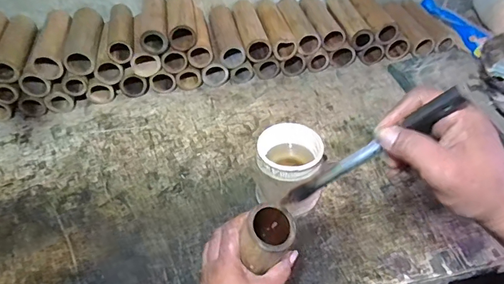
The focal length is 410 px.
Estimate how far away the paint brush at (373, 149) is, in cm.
36.6
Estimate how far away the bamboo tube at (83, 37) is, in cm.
85.0
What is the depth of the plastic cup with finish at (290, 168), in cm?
64.7
